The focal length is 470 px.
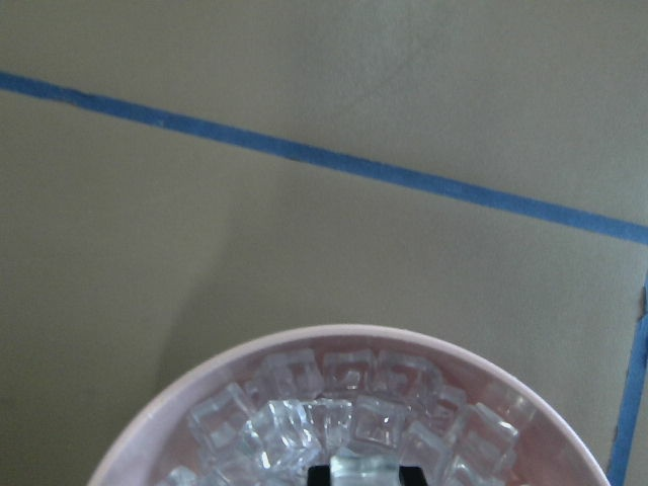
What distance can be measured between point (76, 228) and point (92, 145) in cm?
4.8

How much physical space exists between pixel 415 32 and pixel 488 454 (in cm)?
22.3

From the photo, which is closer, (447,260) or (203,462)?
(203,462)

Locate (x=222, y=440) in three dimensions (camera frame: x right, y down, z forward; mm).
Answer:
(-44, 86, 202)

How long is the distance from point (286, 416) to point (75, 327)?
0.457 feet

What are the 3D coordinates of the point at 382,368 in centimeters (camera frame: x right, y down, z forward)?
(2.6, 5.7, 21.1)

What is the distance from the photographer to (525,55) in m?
0.270

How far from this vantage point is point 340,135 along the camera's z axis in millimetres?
267

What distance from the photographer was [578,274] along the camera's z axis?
263 millimetres

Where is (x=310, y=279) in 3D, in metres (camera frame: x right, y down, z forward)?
(-0.008, 0.021, 0.262)

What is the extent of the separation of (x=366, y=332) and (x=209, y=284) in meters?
0.127

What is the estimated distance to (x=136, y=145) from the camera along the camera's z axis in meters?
0.266

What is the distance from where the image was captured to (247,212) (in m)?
0.264

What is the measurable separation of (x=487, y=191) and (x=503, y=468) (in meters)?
0.142

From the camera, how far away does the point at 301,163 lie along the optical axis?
0.266 meters

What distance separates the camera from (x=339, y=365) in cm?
21.4

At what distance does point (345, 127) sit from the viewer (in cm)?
26.7

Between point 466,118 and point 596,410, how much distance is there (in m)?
0.178

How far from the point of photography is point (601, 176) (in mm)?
266

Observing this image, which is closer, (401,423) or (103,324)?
(401,423)

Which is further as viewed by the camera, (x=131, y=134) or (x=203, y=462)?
(x=131, y=134)
